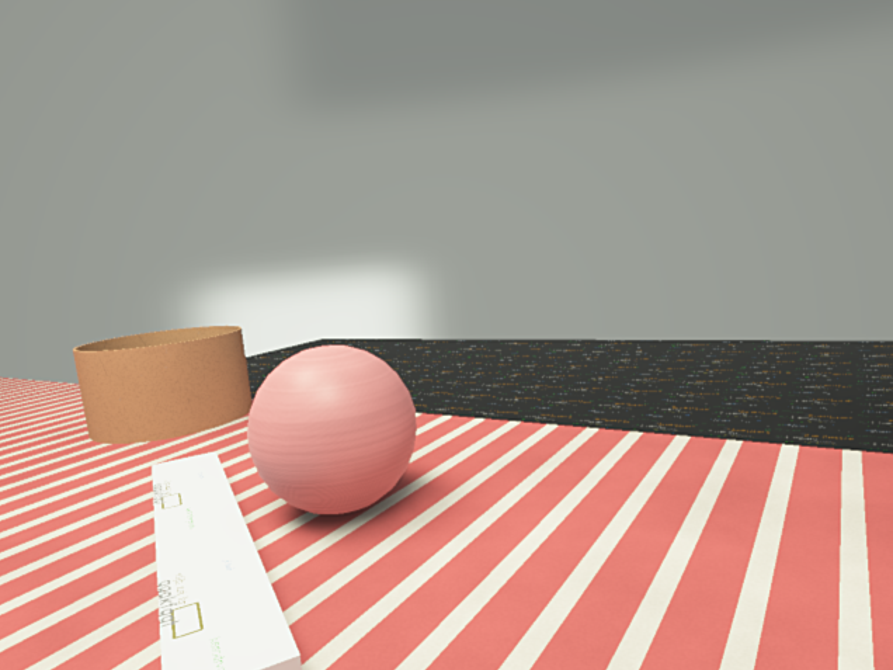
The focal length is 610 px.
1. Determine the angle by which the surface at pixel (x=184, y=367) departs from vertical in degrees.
Around 0°.
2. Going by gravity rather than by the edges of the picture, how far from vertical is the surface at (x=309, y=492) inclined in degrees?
Around 26°.
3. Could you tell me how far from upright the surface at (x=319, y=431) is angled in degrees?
Around 13°.
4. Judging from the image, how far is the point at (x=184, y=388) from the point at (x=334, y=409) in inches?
Around 8.1 inches.
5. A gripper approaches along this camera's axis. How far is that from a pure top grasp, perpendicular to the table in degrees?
Around 82°.
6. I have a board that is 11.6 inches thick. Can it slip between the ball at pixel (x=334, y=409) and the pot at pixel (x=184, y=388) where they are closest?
No.
